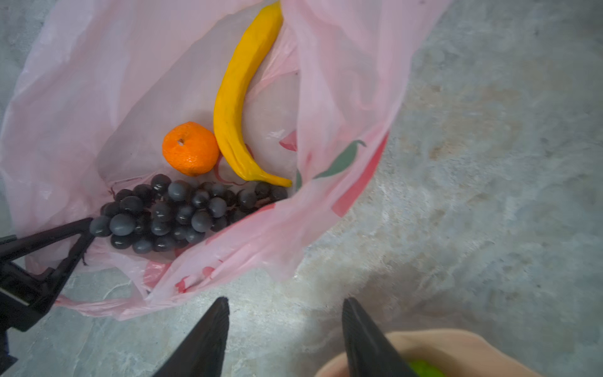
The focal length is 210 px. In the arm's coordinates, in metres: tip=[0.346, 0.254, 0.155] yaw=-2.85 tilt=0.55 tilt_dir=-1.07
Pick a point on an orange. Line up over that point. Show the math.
Orange: pixel (191, 152)
Where the gripper would land: (299, 246)
Offset right in the picture ≈ -0.103 m
Offset up in the picture ≈ 0.091 m
Picture right, in the arm's axes = (cos(yaw), sin(yaw)) = (cos(-2.85), sin(-2.85)) = (-0.958, -0.287)
Picture up, in the arm's axes = (-sin(yaw), cos(yaw)) = (0.287, -0.958)
Move = offset right × picture right + offset up × picture up = -0.103 × (-0.958, -0.287) + 0.091 × (0.287, -0.958) = (0.125, -0.058) m
Goal = tip + move = (0.346, 0.254) + (0.125, -0.058) = (0.471, 0.196) m
Distance to move = √(0.125² + (-0.058)²) = 0.138 m
Lined up already (within 0.02 m)? 0.138 ≥ 0.02, so no
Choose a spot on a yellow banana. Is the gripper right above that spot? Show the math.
Yellow banana: pixel (258, 38)
Where the gripper would land: (299, 246)
Offset right in the picture ≈ -0.037 m
Offset up in the picture ≈ 0.200 m
Picture right, in the arm's axes = (cos(yaw), sin(yaw)) = (cos(-2.85), sin(-2.85)) = (-0.958, -0.287)
Picture up, in the arm's axes = (-sin(yaw), cos(yaw)) = (0.287, -0.958)
Move = offset right × picture right + offset up × picture up = -0.037 × (-0.958, -0.287) + 0.200 × (0.287, -0.958) = (0.093, -0.181) m
Goal = tip + move = (0.346, 0.254) + (0.093, -0.181) = (0.439, 0.073) m
Distance to move = √(0.093² + (-0.181)²) = 0.203 m
Lined up (within 0.02 m)? 0.203 ≥ 0.02, so no
